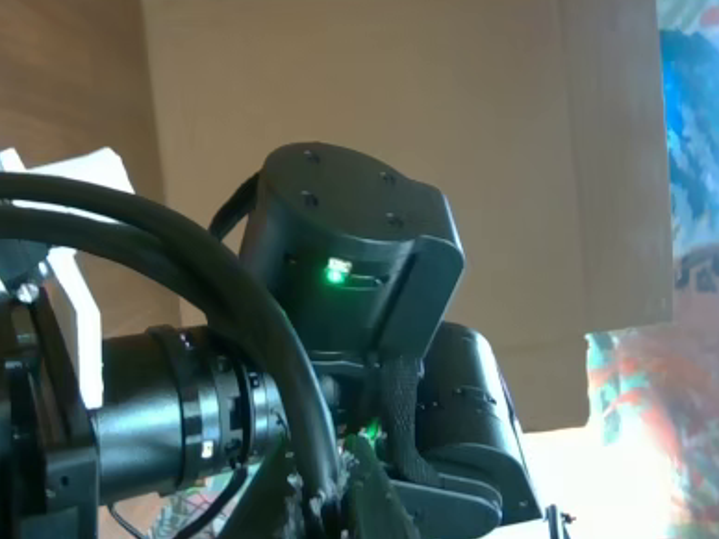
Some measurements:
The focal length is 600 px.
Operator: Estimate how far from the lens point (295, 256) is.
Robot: 7.0in.
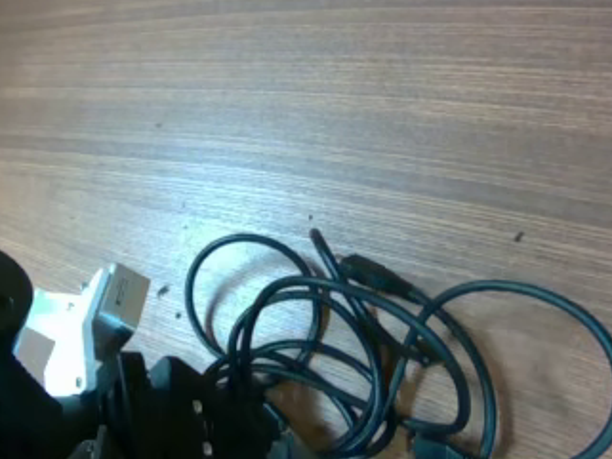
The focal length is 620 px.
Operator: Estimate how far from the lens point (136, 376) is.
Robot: 10.4in.
